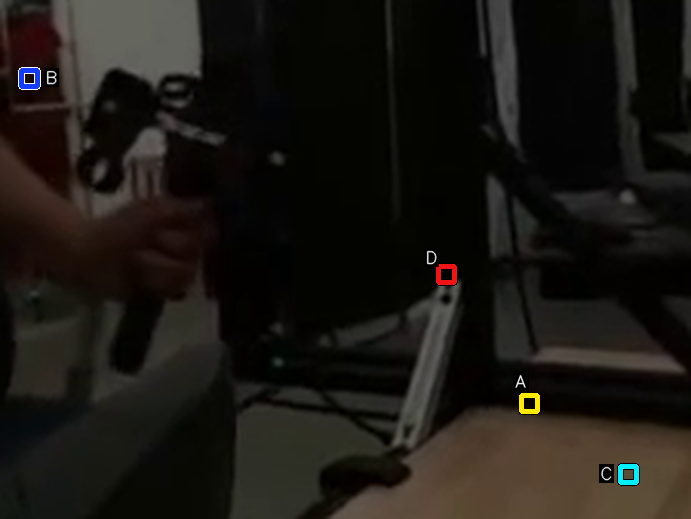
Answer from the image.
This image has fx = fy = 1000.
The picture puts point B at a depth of 5.57 m.
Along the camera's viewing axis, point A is 0.85 m out.
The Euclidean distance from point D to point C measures 0.24 m.
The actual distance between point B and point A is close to 5.21 m.
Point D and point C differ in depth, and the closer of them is point C.
